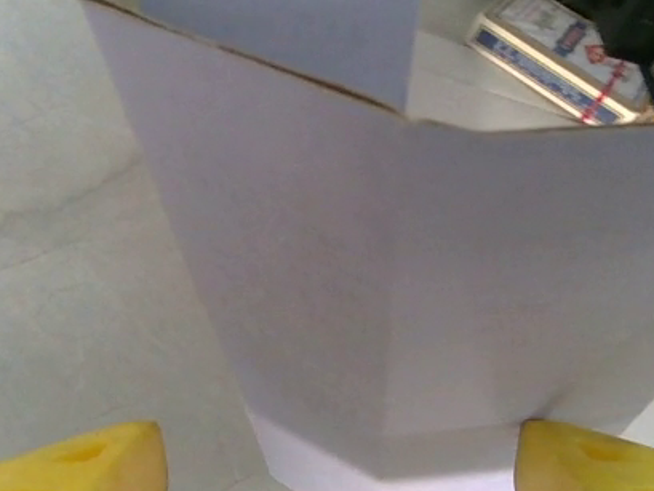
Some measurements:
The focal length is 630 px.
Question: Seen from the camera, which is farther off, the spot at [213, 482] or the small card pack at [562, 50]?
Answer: the small card pack at [562, 50]

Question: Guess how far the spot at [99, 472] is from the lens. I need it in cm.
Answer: 7.6 centimeters

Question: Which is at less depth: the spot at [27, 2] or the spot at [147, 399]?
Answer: the spot at [147, 399]

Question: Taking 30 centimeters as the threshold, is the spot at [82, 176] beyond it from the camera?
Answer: no

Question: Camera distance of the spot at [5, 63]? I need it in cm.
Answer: 23.6 centimeters

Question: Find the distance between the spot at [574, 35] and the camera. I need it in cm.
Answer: 31.7 centimeters

